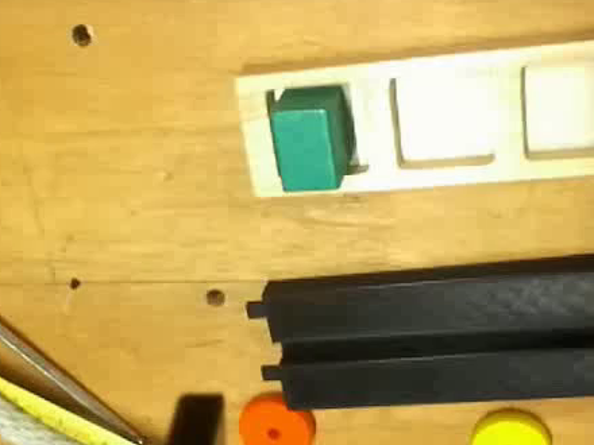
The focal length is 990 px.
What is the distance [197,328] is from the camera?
1.555 ft

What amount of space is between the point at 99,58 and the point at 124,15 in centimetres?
2.3

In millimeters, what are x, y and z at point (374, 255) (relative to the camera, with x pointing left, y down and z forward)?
(-34, 15, 440)

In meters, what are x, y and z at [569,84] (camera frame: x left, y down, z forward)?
(-0.106, -0.053, 0.390)

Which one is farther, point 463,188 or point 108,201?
point 108,201

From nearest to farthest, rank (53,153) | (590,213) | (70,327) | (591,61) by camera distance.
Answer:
1. (591,61)
2. (590,213)
3. (53,153)
4. (70,327)

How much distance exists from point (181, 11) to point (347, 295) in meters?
0.140

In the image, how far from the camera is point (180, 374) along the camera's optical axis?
487mm

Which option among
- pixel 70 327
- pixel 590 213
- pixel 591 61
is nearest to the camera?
pixel 591 61

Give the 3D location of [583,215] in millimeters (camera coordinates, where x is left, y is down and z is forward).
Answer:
(-120, -3, 413)

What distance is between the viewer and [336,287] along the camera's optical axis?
1.439 ft

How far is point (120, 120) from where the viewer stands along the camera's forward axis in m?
0.438

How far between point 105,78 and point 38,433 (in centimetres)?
18.5

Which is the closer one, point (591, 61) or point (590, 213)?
point (591, 61)

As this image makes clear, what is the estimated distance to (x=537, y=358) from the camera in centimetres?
42.8

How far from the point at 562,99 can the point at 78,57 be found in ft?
0.661

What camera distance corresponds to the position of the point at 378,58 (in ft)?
1.324

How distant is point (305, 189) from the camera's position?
39.5cm

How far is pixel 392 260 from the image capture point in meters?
0.439

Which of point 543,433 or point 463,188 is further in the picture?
point 543,433

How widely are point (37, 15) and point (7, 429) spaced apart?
20.5 centimetres

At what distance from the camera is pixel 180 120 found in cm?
43.2

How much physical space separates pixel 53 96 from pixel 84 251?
7.5cm
